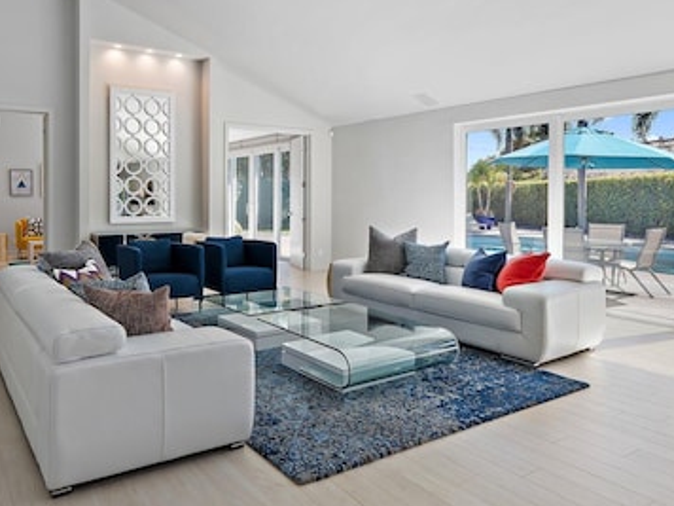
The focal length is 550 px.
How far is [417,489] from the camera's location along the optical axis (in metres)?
2.41

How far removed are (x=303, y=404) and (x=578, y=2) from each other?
364cm

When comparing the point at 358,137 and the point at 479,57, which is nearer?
the point at 479,57

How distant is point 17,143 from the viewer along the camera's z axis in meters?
9.72

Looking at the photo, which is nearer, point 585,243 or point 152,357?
point 152,357

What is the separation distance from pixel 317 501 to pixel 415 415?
1.00m

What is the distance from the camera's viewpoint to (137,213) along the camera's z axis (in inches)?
263

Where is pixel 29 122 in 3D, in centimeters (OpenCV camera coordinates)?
(-616, -260, 988)

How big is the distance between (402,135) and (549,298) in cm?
387

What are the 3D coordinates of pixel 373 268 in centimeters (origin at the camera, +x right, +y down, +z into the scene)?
(32, 13, 556)

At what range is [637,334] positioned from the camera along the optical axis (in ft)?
17.1

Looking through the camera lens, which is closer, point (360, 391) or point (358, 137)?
point (360, 391)

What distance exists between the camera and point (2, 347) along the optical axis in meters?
3.13

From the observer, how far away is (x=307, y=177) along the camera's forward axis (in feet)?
27.4

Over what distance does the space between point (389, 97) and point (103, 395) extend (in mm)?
5655

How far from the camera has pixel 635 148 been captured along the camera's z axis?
222 inches

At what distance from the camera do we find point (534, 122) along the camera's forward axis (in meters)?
6.25

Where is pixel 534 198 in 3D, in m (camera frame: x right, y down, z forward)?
(2.08, -0.63, 6.34)

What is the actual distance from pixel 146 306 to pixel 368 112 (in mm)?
5654

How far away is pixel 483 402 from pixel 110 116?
5322mm

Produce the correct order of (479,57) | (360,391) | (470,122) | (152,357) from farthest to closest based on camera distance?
(470,122), (479,57), (360,391), (152,357)

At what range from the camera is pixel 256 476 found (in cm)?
238

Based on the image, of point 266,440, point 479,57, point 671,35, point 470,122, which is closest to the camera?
point 266,440
